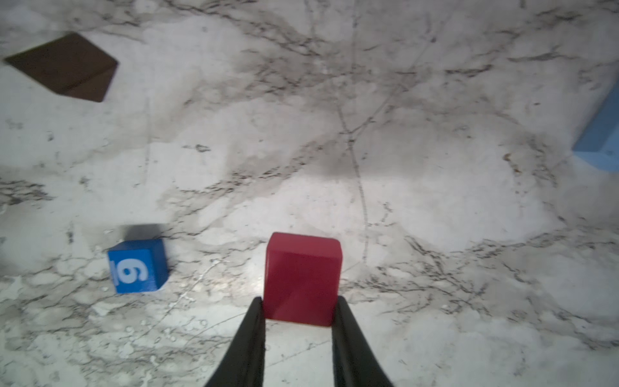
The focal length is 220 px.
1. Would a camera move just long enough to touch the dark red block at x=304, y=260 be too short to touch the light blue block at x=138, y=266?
yes
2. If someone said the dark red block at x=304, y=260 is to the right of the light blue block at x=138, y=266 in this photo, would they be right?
yes
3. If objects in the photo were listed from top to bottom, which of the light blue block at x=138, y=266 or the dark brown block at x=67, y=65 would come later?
the light blue block
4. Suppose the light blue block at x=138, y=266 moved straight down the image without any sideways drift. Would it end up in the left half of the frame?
yes
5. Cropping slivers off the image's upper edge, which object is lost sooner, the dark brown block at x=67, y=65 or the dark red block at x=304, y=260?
the dark brown block
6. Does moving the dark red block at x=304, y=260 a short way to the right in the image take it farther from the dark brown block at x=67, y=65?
yes
